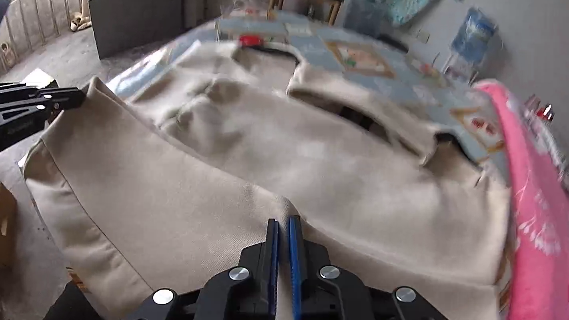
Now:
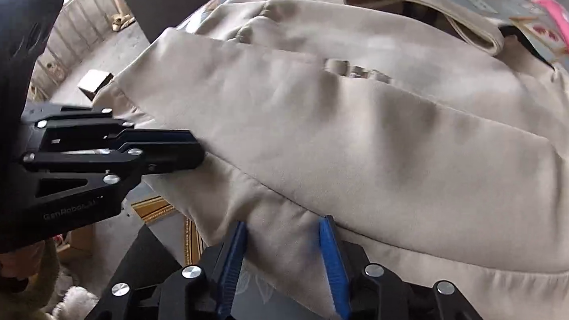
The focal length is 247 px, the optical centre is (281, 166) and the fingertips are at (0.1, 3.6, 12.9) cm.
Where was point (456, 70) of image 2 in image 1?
[380, 183]
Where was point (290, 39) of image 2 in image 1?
[225, 134]
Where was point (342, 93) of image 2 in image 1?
[256, 206]
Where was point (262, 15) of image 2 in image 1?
[205, 95]
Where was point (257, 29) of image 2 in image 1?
[197, 114]
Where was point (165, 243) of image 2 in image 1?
[99, 313]
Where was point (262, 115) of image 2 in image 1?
[176, 222]
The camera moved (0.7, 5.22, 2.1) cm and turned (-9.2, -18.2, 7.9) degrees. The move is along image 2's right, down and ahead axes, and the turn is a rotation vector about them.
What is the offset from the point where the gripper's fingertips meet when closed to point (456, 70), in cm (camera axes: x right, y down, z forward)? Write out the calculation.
In image 1: (380, 183)
Lens distortion: too large to triangulate
Depth ≈ 16.8 cm
Right of the camera ≈ 15.7 cm
Down from the camera ≈ -8.6 cm
From the fingertips = (right, down, depth) - fingertips = (15.7, -8.6, 16.8) - (0.1, 3.6, 12.9) = (15.6, -12.2, 3.9) cm
Would the fingertips close on that exact spot? no
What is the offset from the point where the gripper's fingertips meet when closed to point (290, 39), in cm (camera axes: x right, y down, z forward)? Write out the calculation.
In image 1: (225, 134)
Lens distortion: too large to triangulate
Depth ≈ 20.8 cm
Right of the camera ≈ 0.9 cm
Down from the camera ≈ -11.8 cm
From the fingertips = (right, down, depth) - fingertips = (0.9, -11.8, 20.8) - (0.1, 3.6, 12.9) = (0.8, -15.4, 7.9) cm
Would the fingertips close on that exact spot? no
